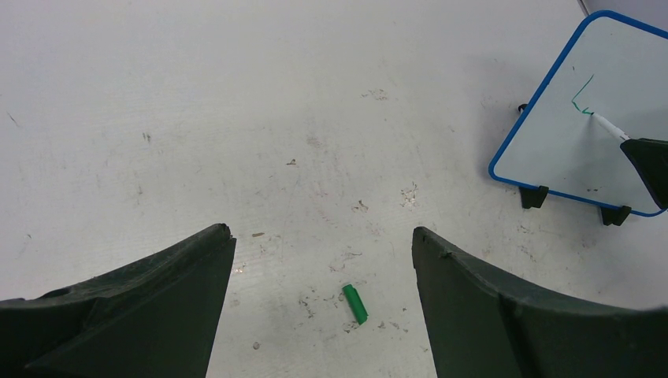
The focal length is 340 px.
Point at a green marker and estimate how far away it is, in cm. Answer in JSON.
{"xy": [358, 309], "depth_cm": 36.1}
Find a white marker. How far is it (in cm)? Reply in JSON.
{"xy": [615, 131], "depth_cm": 39.9}
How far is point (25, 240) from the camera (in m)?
0.30
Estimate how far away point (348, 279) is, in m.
0.38
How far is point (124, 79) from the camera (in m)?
0.37
